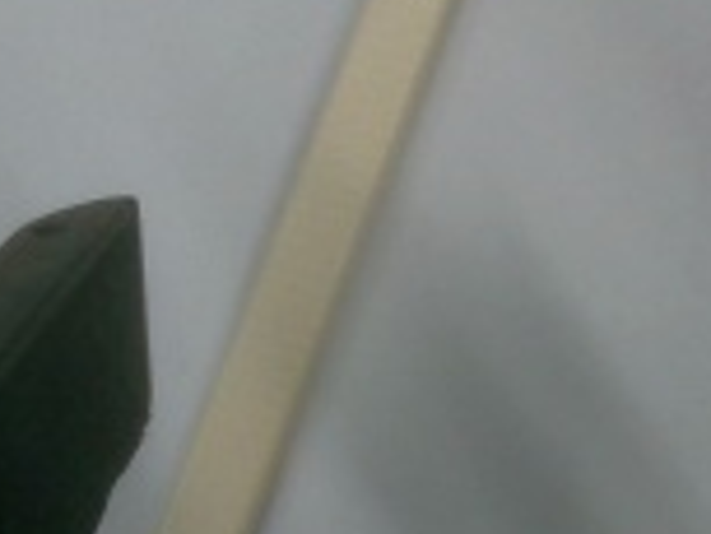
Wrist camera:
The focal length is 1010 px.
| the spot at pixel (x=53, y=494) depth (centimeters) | 7.9 |
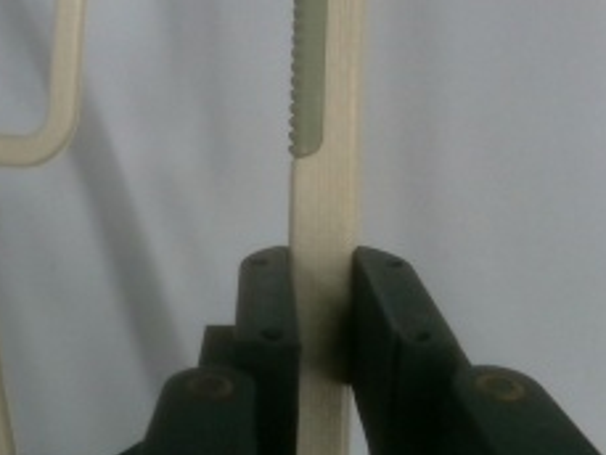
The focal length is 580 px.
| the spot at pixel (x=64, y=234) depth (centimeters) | 16.7 |
